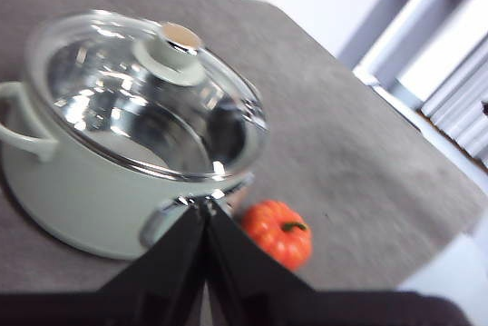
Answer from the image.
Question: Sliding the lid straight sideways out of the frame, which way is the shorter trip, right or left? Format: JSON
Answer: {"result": "left"}

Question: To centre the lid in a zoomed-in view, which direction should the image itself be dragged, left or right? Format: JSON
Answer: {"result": "right"}

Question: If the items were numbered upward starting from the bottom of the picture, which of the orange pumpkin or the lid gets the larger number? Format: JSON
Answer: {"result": "the lid"}

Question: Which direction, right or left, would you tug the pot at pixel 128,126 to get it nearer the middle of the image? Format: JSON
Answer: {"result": "right"}

